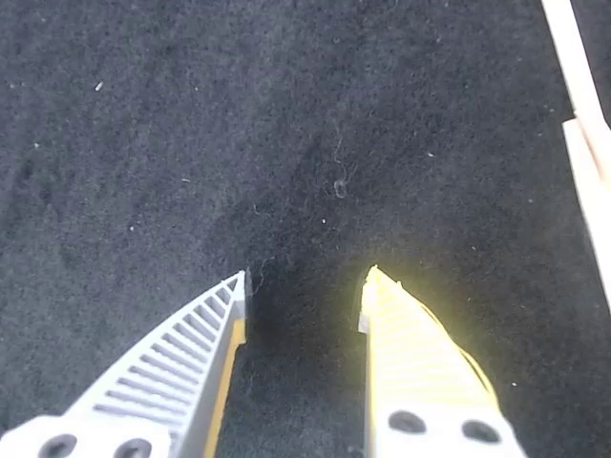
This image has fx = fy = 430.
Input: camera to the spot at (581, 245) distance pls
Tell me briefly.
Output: I'd estimate 130 mm.
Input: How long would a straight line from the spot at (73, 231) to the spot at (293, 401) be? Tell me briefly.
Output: Looks like 92 mm.
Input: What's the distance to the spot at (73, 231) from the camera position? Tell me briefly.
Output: Approximately 145 mm.
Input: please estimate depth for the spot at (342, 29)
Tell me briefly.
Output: Estimated at 139 mm.
